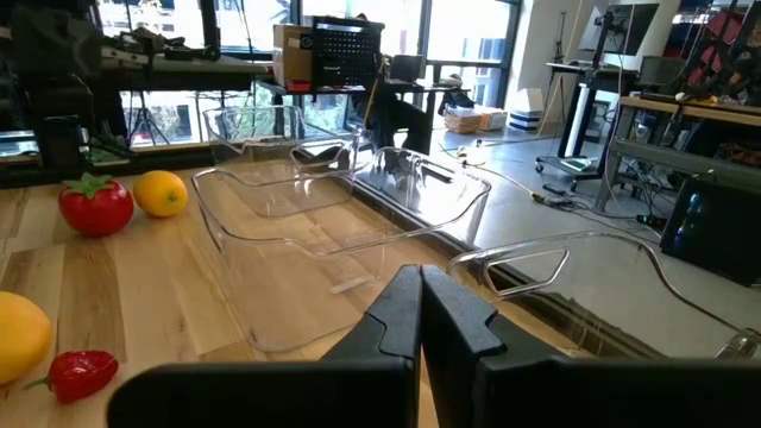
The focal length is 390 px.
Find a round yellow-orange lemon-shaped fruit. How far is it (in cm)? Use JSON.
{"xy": [159, 192], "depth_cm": 48.0}
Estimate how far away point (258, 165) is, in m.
0.702
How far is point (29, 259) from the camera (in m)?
0.395
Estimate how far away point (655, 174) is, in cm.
330.6
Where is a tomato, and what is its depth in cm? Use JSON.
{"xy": [96, 206], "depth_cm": 42.1}
